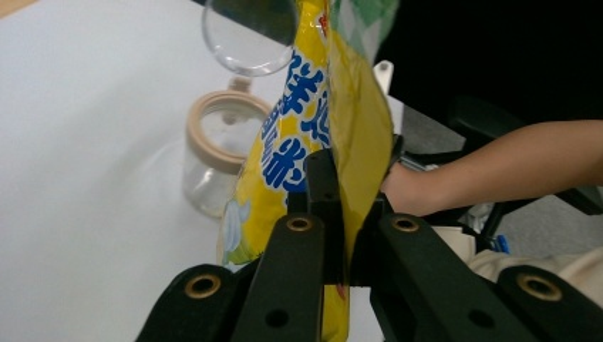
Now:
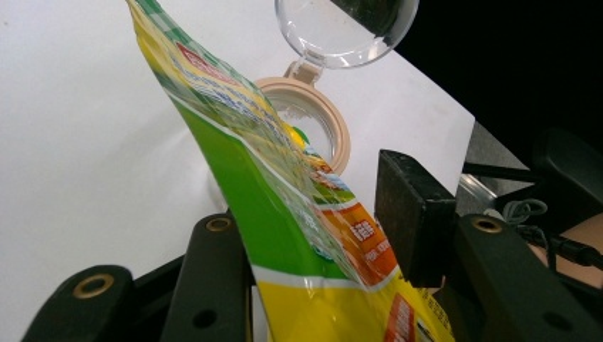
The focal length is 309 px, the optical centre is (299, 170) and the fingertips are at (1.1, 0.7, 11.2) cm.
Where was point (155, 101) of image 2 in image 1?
[128, 134]
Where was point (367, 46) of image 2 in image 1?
[280, 55]
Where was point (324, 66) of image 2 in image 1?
[252, 75]
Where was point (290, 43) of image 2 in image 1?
[222, 63]
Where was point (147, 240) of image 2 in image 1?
[140, 242]
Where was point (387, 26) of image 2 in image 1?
[292, 37]
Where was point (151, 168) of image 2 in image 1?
[134, 186]
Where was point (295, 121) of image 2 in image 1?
[242, 124]
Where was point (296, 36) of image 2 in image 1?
[224, 56]
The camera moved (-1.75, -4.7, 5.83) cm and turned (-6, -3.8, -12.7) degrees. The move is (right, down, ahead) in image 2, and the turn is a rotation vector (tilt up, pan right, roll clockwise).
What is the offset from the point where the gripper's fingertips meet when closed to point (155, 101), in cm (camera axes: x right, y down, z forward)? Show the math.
Match in image 1: (128, 134)
Lens distortion: small
With the camera's turn undone = (128, 134) rotated by (6, 3.8, 12.7) degrees = (165, 68)
Parallax in y = 68 − 101 = -33 px
Pixels from centre = 68 − 170 = -102 px
Depth = (focal length × move down − pixels from centre × move ahead) / parallax = (309 × (-4.7) − (-102) × 5.83) / (-33) = (-1452.3 − (-594.66)) / (-33) = -857.64 / (-33) = 26.0 cm
Right of the camera = (x − centre x) × depth / focal length = (155 − 299) × 26.0 / 309 = -12.1 cm
Down from the camera = (y − centre y) × depth / focal length = (101 − 170) × 26.0 / 309 = -5.8 cm
Offset = (right, down, depth) − fingertips = (-12.1, -5.8, 26.0) − (1.1, 0.7, 11.2) = (-13.2, -6.5, 14.8) cm
Would the fingertips close on that exact spot? no
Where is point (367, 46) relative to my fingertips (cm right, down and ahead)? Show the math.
Match in image 1: (280, 55)
Lens distortion: small
With the camera's turn undone = (280, 55) rotated by (6, 3.8, 12.7) degrees = (331, 17)
Parallax in x = 331 − 367 = -36 px
Pixels from centre = 331 − 299 = 32 px
Depth = (focal length × move right − pixels from centre × move ahead) / parallax = (309 × (-1.75) − 32 × 5.83) / (-36) = (-540.75 − 186.56) / (-36) = -727.31 / (-36) = 20.2 cm
Right of the camera = (x − centre x) × depth / focal length = (367 − 299) × 20.2 / 309 = 4.4 cm
Down from the camera = (y − centre y) × depth / focal length = (46 − 170) × 20.2 / 309 = -8.1 cm
Offset = (right, down, depth) − fingertips = (4.4, -8.1, 20.2) − (1.1, 0.7, 11.2) = (3.3, -8.8, 9.0) cm
Would the fingertips close on that exact spot? no
